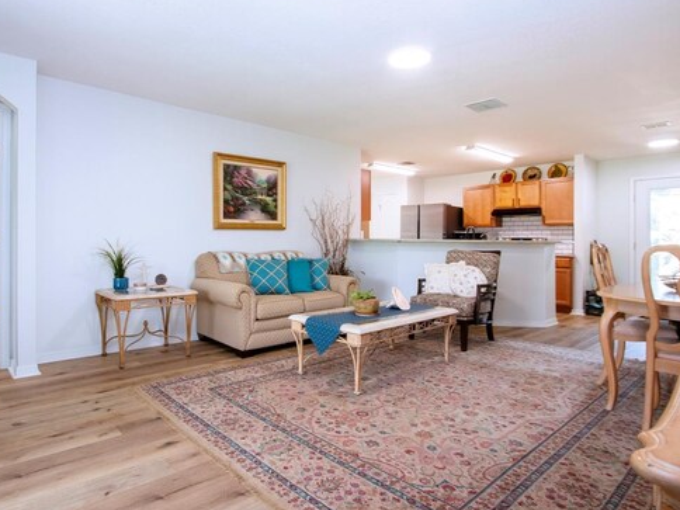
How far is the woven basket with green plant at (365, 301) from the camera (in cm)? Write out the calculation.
Edges: (352, 303), (379, 303)
Actual size ≈ 21.8 cm
Size in the image = 379 − 352 = 27 px
Focal length ≈ 440 px
Distance = focal length × actual size ÷ size in the image = 440 × 21.8 ÷ 27 = 355.3 cm
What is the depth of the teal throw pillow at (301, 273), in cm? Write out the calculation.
Edges: (300, 258), (300, 293)
Actual size ≈ 37.2 cm
Size in the image = 293 − 258 = 35 px
Distance = focal length × actual size ÷ size in the image = 440 × 37.2 ÷ 35 = 467.7 cm
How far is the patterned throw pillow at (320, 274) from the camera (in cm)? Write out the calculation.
Edges: (319, 257), (320, 290)
Actual size ≈ 36.2 cm
Size in the image = √((320 − 319)² + (290 − 257)²) = 33 px
Distance = focal length × actual size ÷ size in the image = 440 × 36.2 ÷ 33 = 482.7 cm
